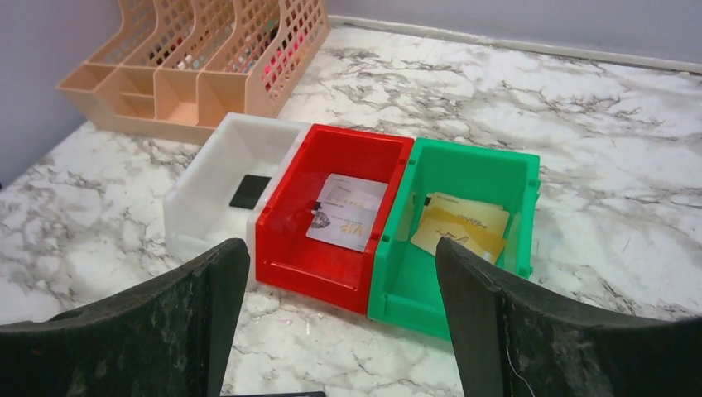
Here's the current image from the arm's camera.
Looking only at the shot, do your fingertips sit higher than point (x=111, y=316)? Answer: Yes.
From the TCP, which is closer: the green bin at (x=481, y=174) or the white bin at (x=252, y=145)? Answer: Considering the green bin at (x=481, y=174) and the white bin at (x=252, y=145), the one nearest the gripper tips turns out to be the green bin.
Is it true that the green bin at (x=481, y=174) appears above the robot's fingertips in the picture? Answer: Yes.
